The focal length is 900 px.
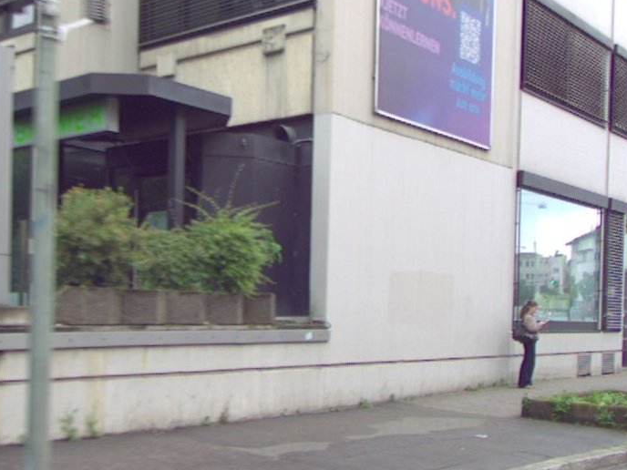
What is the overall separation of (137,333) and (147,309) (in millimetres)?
331

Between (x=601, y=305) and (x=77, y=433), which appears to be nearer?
(x=77, y=433)

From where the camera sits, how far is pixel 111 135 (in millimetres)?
13884

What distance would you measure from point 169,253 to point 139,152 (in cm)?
319

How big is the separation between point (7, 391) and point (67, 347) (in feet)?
2.80

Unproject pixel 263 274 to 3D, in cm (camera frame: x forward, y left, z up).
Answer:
(1291, 72, -54)

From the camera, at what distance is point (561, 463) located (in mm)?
9643

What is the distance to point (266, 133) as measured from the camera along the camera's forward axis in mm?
12996

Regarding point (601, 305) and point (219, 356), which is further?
point (601, 305)

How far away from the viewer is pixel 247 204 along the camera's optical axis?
1233cm

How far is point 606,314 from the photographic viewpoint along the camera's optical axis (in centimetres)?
2250

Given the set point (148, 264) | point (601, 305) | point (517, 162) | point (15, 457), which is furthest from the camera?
point (601, 305)

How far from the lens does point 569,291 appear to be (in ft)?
69.7

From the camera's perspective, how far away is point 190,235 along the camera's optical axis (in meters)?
11.0

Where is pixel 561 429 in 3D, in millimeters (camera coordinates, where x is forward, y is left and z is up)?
(12085, -3082, -2392)

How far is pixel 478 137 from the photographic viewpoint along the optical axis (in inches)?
668

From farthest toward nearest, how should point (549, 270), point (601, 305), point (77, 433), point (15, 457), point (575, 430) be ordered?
point (601, 305) > point (549, 270) > point (575, 430) > point (77, 433) > point (15, 457)

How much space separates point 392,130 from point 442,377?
4.19m

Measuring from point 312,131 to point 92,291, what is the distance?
16.9 feet

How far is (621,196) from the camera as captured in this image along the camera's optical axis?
2295 centimetres

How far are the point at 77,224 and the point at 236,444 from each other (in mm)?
2794

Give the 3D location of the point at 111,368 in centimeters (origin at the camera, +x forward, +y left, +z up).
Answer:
(957, 218, -138)
